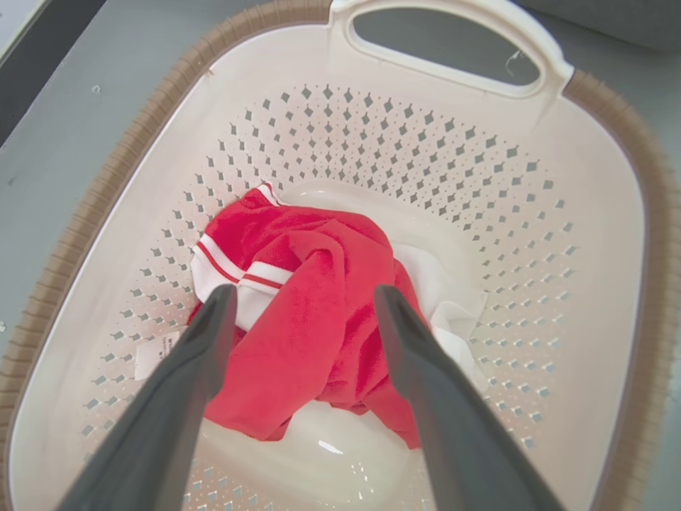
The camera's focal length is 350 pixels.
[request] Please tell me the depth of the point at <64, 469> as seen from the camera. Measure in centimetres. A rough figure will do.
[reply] 18 centimetres
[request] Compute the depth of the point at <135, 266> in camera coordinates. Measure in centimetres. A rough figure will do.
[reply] 20 centimetres
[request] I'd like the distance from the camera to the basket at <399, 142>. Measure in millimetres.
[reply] 208 millimetres
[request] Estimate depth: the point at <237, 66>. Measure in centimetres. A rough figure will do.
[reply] 18 centimetres
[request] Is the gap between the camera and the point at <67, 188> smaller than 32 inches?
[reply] yes
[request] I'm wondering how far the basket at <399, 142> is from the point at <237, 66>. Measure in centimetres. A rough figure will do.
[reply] 10 centimetres
